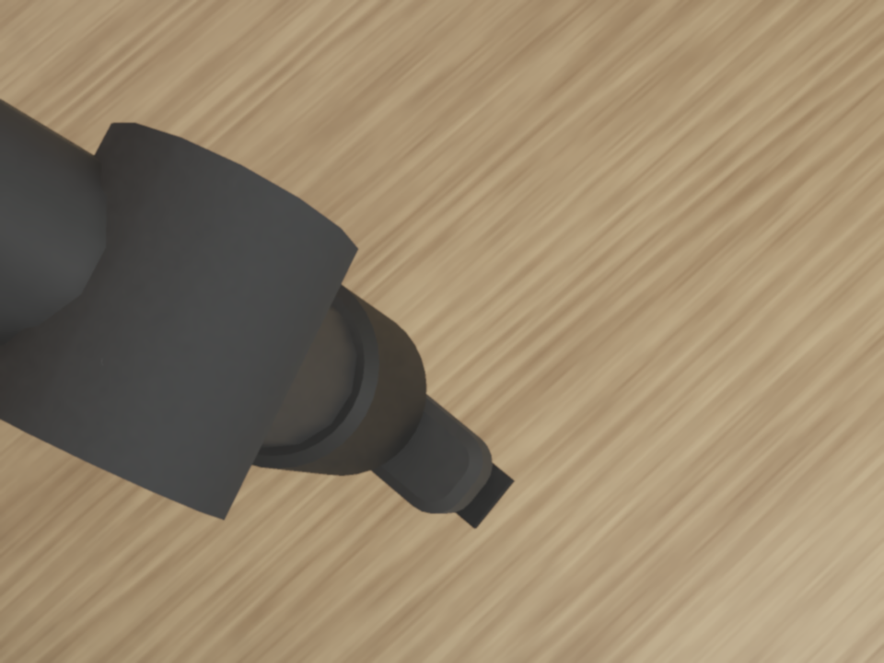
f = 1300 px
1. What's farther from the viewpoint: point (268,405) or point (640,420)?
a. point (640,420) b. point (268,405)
a
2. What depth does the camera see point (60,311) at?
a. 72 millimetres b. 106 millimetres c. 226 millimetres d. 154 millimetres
c
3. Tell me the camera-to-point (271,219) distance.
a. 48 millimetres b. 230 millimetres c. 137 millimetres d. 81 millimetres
b
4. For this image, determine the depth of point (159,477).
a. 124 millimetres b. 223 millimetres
b
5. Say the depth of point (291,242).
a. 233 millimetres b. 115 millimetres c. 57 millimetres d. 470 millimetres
a
